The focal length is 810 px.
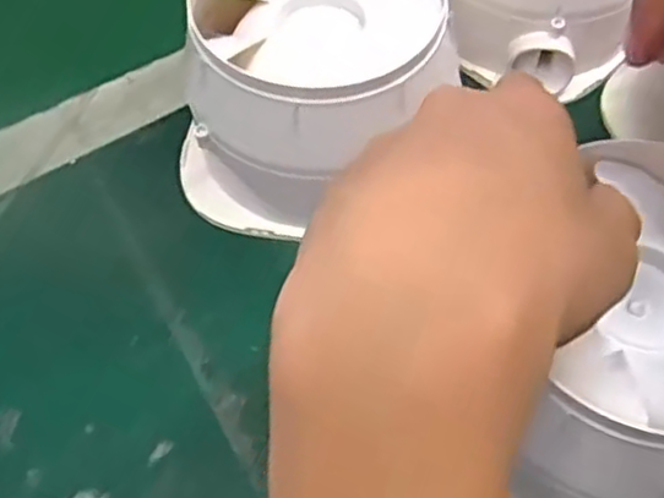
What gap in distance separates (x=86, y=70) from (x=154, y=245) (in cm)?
66.3

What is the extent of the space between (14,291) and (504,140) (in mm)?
270

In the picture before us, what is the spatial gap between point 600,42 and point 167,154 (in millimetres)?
241

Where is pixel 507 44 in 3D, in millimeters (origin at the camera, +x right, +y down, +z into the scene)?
(93, -109, 416)

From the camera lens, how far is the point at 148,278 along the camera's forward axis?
38.8cm

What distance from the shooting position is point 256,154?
0.356 m

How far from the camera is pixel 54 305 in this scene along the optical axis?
38.1cm

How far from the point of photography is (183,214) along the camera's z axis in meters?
0.404

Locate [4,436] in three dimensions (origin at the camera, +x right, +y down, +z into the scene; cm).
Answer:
(-12.9, 7.2, 35.4)

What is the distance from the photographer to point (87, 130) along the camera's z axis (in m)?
0.434

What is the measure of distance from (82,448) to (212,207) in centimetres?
11.9

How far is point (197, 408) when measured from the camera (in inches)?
14.16

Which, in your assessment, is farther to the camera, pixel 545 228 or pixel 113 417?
pixel 113 417

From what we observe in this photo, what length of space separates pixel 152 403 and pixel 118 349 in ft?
0.095

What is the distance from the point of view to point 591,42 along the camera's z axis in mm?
430

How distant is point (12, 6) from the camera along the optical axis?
36.48 inches

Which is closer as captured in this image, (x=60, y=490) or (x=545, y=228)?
(x=545, y=228)

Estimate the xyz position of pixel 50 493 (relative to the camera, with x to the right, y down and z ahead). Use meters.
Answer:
(-0.106, 0.092, 0.344)

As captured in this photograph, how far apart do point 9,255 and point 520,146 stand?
284mm

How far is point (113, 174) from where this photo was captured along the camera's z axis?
420mm
